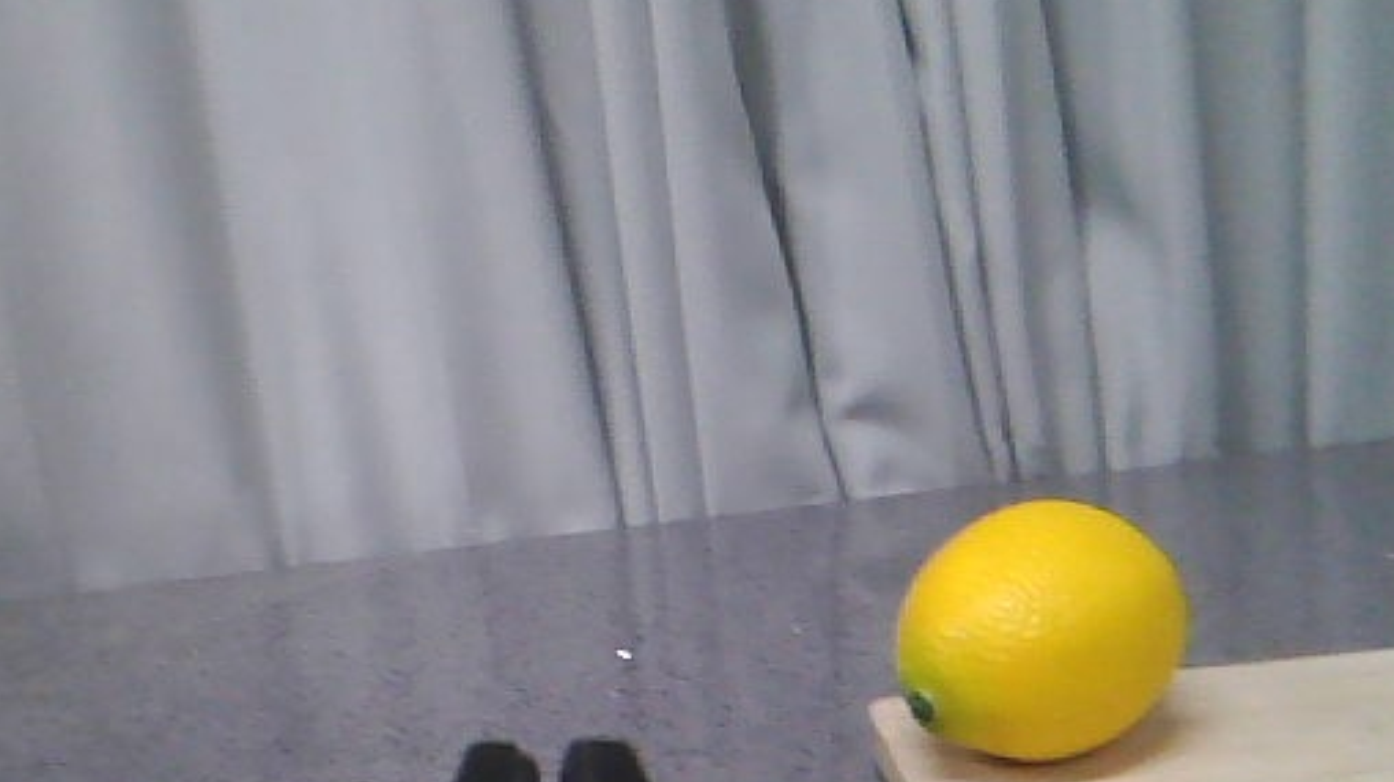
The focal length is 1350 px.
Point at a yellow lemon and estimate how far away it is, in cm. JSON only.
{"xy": [1046, 618], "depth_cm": 35.3}
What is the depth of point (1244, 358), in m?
0.76
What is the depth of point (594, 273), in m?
0.74
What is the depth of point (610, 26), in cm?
68.9
